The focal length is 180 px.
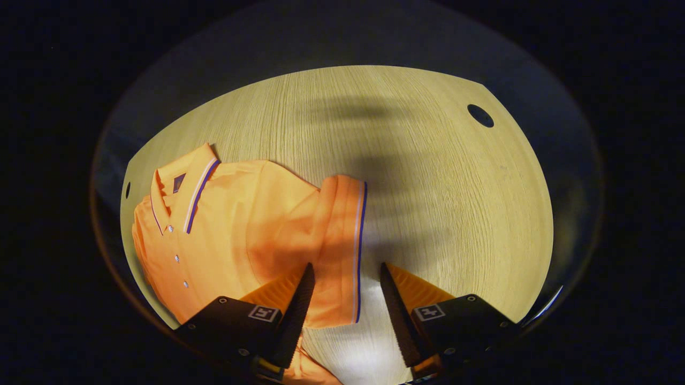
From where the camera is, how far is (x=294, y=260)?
0.13m

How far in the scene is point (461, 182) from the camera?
0.473ft

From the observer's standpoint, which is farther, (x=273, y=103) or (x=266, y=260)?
(x=273, y=103)

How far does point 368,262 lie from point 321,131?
0.15 metres

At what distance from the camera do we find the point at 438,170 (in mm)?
148

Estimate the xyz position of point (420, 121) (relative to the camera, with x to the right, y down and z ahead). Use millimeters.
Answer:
(87, -98, 165)

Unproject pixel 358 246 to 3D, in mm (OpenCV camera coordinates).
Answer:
(12, 46, 134)

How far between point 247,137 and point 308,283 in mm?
184

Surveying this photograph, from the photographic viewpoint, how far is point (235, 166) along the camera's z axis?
0.515ft

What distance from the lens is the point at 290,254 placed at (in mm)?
133

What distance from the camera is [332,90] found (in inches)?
7.15

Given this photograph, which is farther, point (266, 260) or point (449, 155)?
point (449, 155)

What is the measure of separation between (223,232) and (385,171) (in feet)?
0.56

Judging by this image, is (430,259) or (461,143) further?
(461,143)

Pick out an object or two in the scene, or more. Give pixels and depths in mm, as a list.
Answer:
- orange shirt [241,224]: 139 mm

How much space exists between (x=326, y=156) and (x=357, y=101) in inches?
3.70

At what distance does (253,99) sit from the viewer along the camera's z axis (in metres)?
0.19

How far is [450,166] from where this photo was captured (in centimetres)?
14.9
